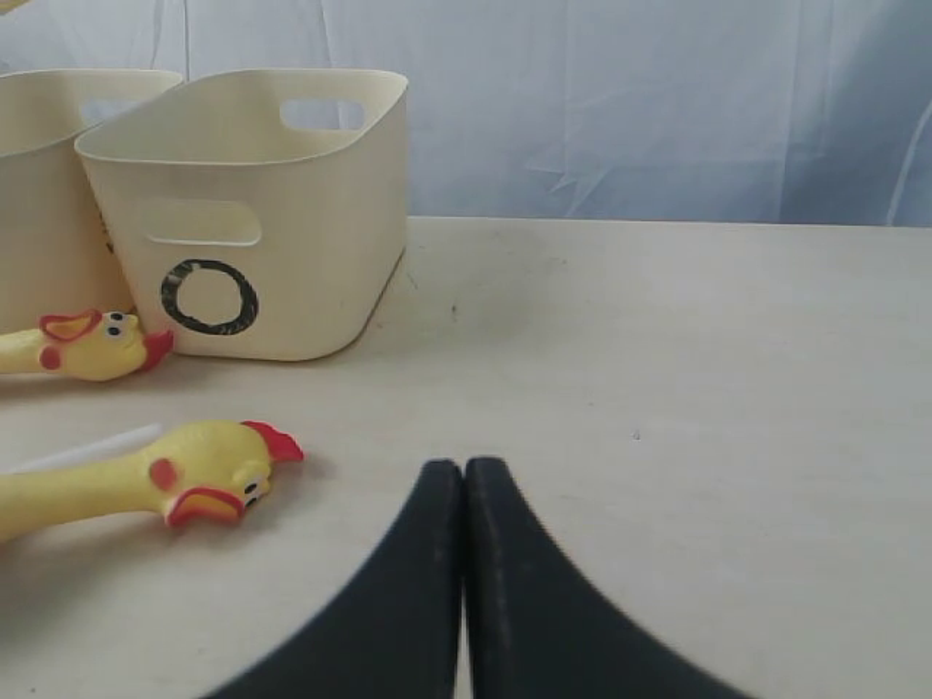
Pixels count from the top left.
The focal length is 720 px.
[request] Along the gripper's pointing direction, would the rubber chicken seen at <92, 345> lie beyond a 50 cm advance?
[reply] No.
[request] Does the rubber chicken seen at <92, 345> appear on the right-hand side relative to the gripper?
[reply] No.
